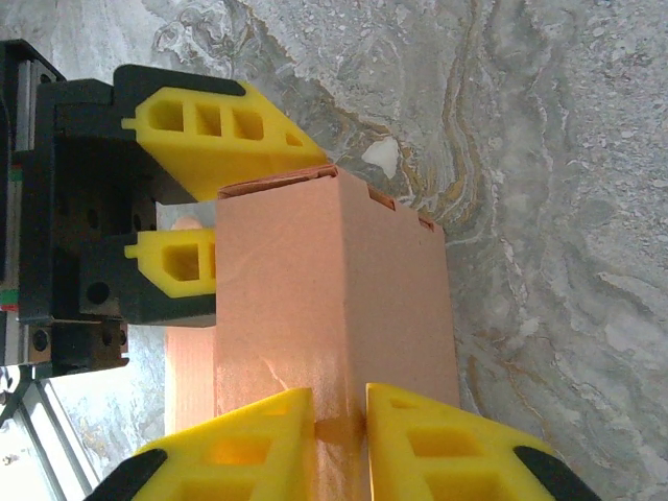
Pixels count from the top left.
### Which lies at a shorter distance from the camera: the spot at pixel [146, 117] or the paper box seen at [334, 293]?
the paper box seen at [334, 293]

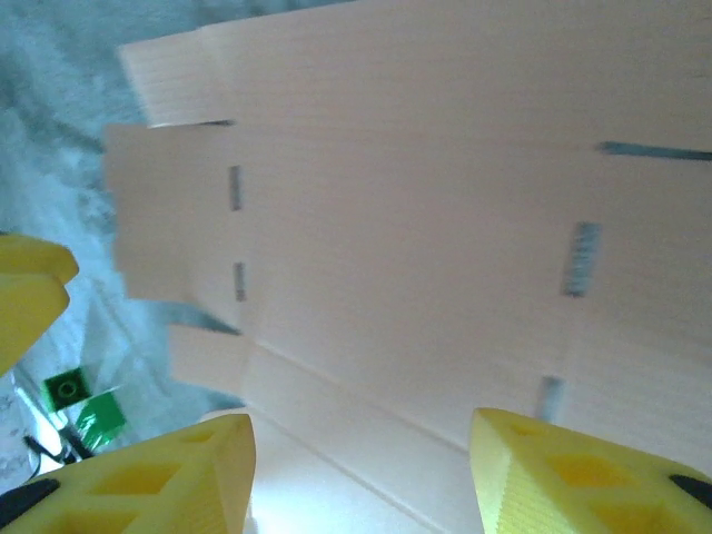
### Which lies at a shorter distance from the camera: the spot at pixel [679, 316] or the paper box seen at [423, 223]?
the spot at pixel [679, 316]

